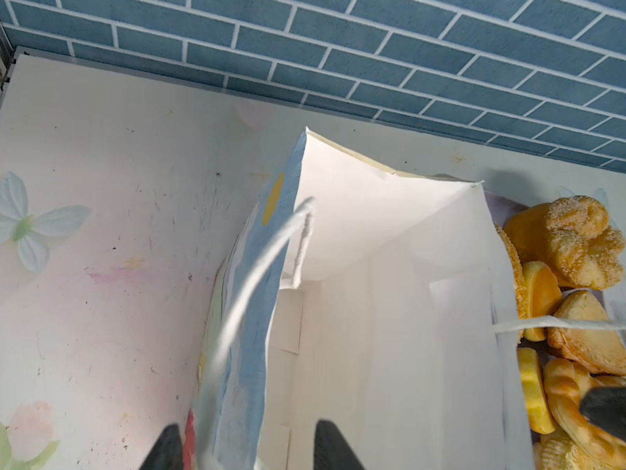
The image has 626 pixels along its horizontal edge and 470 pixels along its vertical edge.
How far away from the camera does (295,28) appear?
44.7cm

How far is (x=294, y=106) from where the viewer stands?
540 mm

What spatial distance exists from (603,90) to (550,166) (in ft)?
0.49

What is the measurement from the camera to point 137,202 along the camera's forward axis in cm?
41.1

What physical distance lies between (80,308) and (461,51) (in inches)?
21.50

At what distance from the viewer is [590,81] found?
0.57 metres

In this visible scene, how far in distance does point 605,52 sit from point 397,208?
0.48 metres

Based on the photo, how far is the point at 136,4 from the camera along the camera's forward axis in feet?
1.30

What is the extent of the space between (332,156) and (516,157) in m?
0.60

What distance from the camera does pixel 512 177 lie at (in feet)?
2.19

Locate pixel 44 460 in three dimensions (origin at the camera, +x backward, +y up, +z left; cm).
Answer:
(-29.9, -19.6, 25.0)

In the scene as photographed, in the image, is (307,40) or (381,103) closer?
(307,40)

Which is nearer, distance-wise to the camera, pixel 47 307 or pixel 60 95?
pixel 47 307

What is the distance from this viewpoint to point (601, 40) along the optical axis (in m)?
0.51

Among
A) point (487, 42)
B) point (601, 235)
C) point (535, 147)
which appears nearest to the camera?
point (487, 42)

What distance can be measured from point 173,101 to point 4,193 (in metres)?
0.23

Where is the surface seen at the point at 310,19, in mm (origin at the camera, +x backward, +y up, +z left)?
(-437, 242, 7)

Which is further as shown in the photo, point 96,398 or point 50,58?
point 50,58

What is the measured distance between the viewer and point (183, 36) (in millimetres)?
439

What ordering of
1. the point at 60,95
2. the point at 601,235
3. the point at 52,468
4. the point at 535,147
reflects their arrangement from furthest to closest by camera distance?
the point at 535,147, the point at 601,235, the point at 60,95, the point at 52,468

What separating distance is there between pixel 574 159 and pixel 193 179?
68.9cm

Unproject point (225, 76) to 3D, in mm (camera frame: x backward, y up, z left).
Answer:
(-500, 212, 128)

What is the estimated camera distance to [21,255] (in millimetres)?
345
